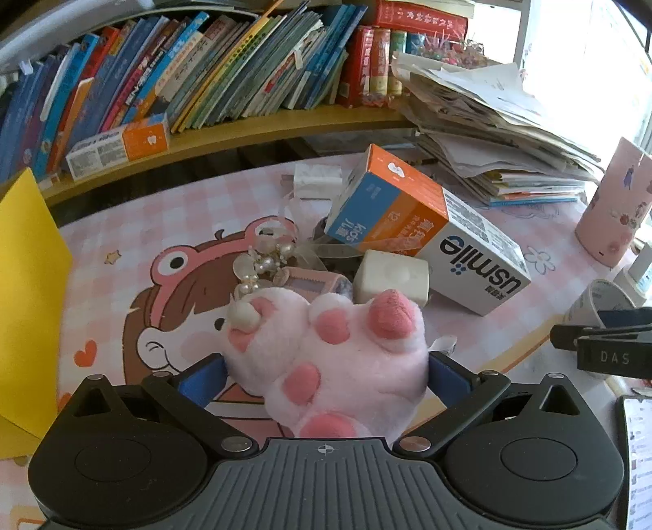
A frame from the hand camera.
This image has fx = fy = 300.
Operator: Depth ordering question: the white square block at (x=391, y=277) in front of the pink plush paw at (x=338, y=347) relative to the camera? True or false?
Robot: false
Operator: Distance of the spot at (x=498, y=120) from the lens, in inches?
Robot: 9.5
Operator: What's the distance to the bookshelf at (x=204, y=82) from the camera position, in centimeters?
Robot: 32.9
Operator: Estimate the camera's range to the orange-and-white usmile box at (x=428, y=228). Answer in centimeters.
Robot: 17.3
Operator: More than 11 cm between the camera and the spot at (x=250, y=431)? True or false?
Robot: true
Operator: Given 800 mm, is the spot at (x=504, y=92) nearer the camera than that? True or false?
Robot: true
